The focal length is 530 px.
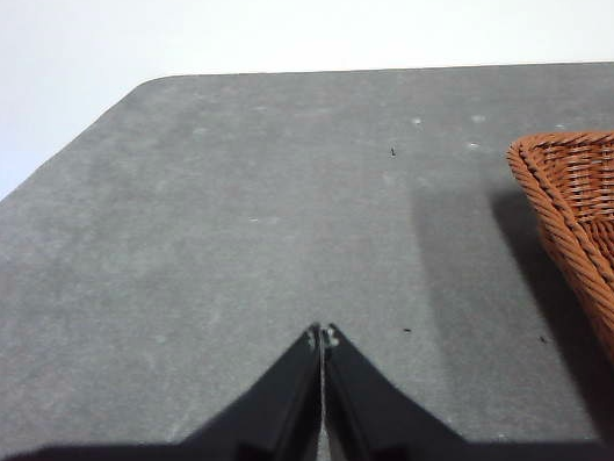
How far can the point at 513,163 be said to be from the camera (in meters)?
0.335

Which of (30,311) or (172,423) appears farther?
(30,311)

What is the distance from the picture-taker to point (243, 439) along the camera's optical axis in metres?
0.079

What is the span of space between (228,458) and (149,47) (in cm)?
76.9

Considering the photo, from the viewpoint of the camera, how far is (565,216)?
270 millimetres

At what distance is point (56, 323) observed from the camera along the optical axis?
12.78 inches

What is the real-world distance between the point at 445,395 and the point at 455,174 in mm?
243

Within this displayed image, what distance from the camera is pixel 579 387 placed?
258mm

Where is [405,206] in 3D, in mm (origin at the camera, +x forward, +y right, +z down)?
(415, 78, -19)

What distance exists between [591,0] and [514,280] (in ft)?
1.722

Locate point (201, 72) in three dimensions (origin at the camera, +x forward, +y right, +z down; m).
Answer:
(0.753, -0.149, -0.223)

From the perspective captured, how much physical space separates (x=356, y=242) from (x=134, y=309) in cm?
15.6

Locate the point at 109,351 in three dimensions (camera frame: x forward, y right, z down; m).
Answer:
(0.301, -0.111, 0.068)

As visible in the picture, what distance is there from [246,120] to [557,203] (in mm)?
396

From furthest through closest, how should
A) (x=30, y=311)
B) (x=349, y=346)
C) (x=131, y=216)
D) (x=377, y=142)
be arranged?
(x=377, y=142)
(x=131, y=216)
(x=30, y=311)
(x=349, y=346)

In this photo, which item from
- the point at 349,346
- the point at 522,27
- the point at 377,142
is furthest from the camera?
the point at 522,27

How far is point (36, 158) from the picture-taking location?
83.4 cm

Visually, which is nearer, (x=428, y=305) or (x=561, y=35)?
(x=428, y=305)

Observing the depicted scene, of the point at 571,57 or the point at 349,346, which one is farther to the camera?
the point at 571,57

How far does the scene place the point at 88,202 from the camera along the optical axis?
455mm

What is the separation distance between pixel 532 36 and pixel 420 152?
33.1 centimetres

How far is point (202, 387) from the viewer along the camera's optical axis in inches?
10.78

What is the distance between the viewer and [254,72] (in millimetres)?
751
